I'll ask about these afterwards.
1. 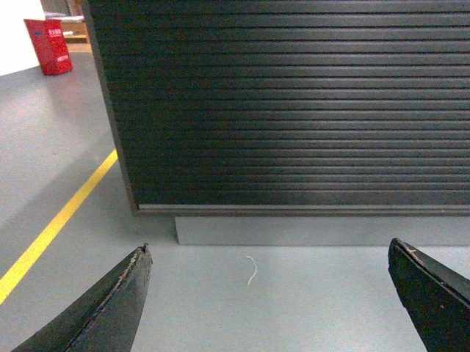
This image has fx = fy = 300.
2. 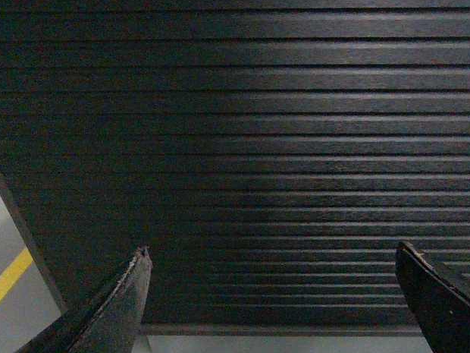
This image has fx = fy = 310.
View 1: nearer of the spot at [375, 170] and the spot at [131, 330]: spot at [131, 330]
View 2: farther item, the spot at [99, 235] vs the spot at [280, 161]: spot at [99, 235]
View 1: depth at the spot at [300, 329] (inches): 26.0
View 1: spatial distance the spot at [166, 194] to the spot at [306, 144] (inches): 14.3
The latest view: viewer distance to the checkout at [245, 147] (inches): 12.9
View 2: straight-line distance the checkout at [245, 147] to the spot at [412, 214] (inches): 8.8
